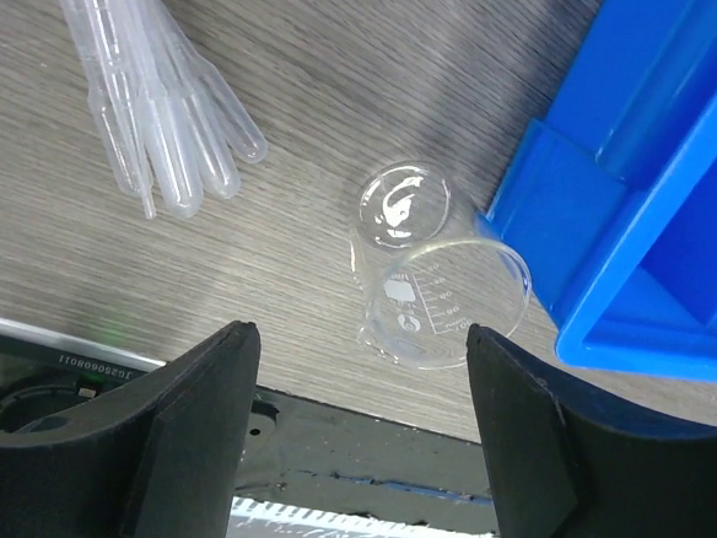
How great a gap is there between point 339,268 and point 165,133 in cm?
10.3

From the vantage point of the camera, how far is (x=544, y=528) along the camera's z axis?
0.085 metres

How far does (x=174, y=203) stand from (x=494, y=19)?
0.131 m

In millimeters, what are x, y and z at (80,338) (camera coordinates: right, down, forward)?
(-132, 33, 230)

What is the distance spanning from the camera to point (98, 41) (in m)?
0.138

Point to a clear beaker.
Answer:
(426, 274)

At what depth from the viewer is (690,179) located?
0.125 meters

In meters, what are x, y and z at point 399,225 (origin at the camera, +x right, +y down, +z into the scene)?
(0.019, -0.020, 0.221)

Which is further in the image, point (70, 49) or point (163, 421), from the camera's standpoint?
point (70, 49)

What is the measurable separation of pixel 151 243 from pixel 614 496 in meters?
0.194

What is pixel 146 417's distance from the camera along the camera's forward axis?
0.262 ft

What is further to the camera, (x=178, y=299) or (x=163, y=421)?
(x=178, y=299)

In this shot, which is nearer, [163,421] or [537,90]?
[163,421]

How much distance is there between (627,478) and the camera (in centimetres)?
5.8

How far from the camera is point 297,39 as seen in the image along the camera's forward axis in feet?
0.556

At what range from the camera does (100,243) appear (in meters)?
0.203

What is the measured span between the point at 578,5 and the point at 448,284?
0.129m

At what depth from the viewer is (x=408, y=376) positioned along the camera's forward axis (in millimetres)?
283
